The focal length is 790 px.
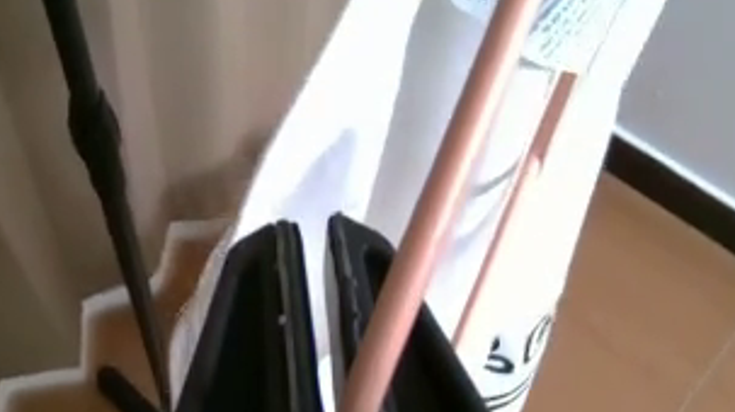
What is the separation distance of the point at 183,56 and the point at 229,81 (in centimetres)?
12.4

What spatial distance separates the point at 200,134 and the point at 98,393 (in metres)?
0.45

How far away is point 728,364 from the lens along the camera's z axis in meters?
1.40

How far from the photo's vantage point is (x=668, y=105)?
4.828ft

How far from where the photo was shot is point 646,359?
1.39 m

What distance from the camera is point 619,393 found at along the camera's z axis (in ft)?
4.42

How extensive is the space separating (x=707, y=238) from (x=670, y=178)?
13.5 centimetres

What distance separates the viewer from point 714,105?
141.3cm

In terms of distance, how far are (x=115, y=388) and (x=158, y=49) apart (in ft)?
1.81

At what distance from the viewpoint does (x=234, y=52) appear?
44.15 inches

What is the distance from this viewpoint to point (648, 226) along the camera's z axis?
1.57 metres

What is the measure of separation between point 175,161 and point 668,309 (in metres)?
0.89

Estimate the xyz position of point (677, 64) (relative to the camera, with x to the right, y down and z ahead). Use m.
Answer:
(0.498, -0.228, 1.406)

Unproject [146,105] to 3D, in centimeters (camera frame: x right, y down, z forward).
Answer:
(-29.5, -13.5, 103.7)

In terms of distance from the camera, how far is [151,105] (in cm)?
104.2

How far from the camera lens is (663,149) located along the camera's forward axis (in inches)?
60.45

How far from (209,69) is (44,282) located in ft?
1.25

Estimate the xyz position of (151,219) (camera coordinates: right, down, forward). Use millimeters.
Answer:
(-341, 19, 1213)
